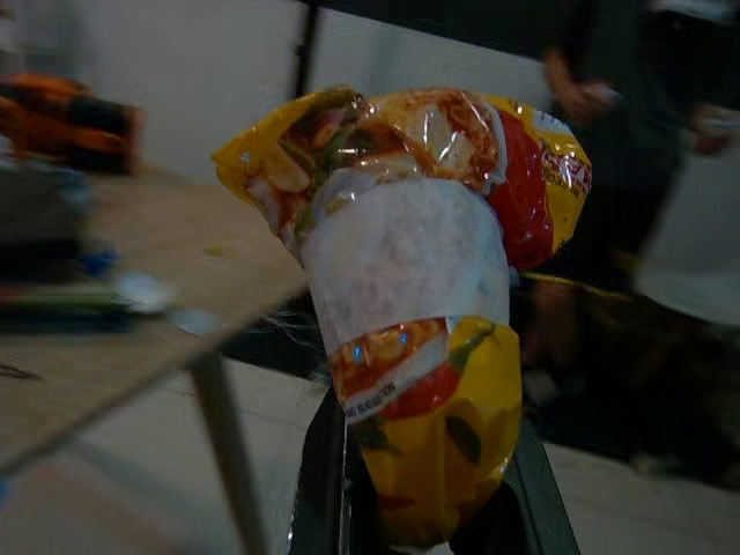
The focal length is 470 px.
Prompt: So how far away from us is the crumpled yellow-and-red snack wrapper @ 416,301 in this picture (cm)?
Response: 6.3

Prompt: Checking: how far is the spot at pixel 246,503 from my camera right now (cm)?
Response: 68.8

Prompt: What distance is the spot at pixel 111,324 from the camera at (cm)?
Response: 32.9

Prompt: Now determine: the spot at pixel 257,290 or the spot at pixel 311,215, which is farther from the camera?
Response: spot at pixel 257,290

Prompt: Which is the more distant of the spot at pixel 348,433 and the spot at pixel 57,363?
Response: spot at pixel 57,363

